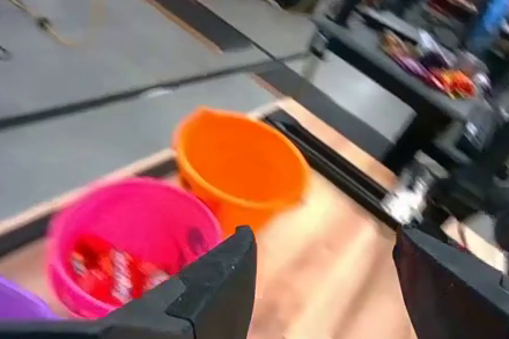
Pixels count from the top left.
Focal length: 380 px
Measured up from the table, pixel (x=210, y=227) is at 4 inches.
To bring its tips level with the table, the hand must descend 13 inches.
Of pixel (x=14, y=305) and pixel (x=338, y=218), pixel (x=14, y=305) is higher.
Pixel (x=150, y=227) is 2 inches above the table.
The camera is 16 inches above the table.
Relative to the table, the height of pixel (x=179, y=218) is 3 inches.
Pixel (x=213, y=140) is 4 inches above the table.
